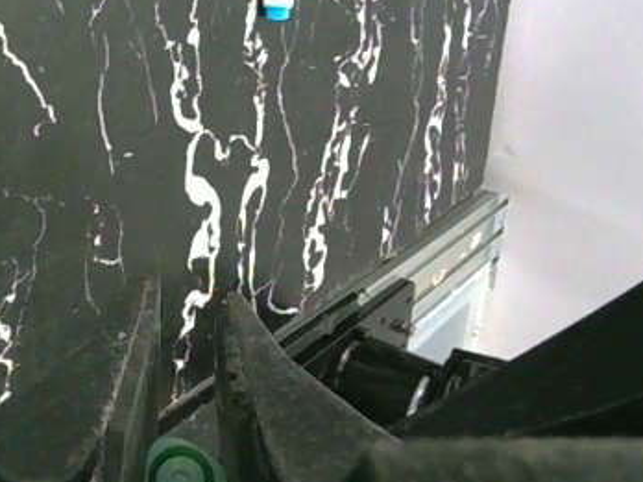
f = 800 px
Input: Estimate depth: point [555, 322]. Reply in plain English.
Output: Estimated at 762 mm.
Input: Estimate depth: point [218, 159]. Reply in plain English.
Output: Estimated at 365 mm.
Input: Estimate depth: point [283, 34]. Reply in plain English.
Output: Estimated at 382 mm.
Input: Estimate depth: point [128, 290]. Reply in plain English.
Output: Estimated at 332 mm.
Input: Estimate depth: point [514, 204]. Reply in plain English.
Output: Estimated at 743 mm.
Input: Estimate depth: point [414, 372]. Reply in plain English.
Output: Estimated at 501 mm.
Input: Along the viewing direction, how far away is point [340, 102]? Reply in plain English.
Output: Its depth is about 450 mm.
